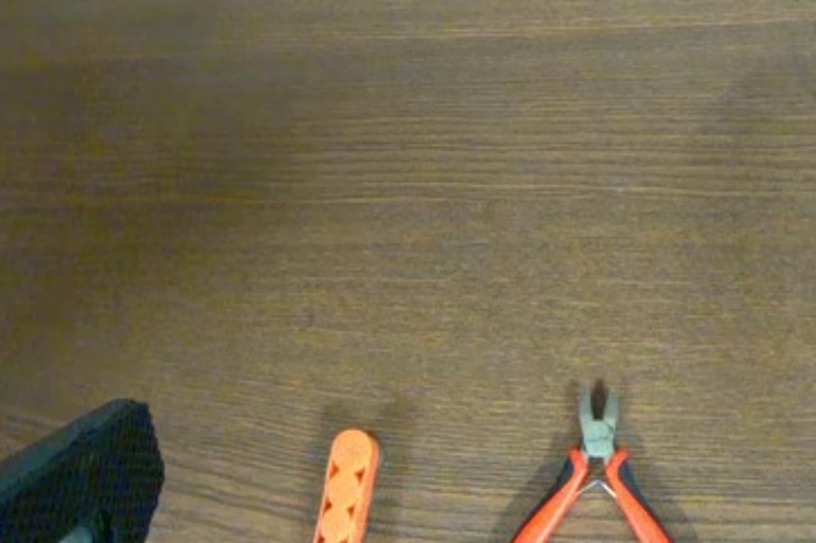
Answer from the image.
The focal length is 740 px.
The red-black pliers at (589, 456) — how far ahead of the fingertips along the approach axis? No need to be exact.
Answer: ~6 inches.
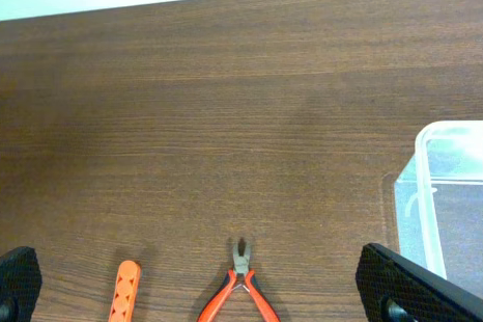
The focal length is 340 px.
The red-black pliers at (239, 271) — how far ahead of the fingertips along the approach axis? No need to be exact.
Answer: ~6 inches.
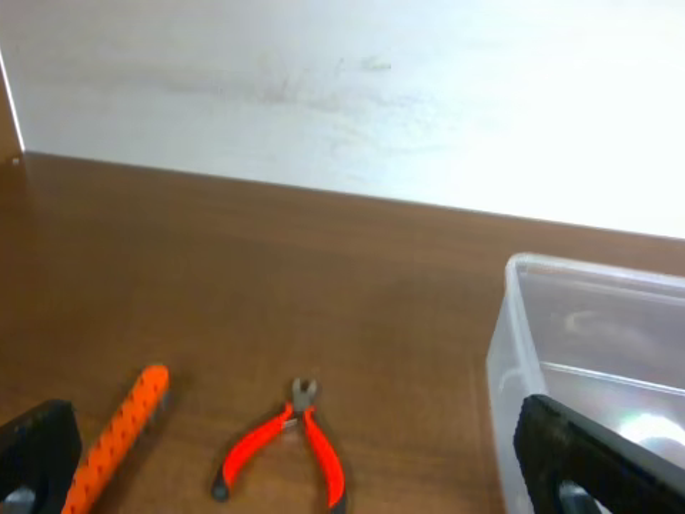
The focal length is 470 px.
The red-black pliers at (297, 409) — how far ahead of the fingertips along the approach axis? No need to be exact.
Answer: ~7 inches.
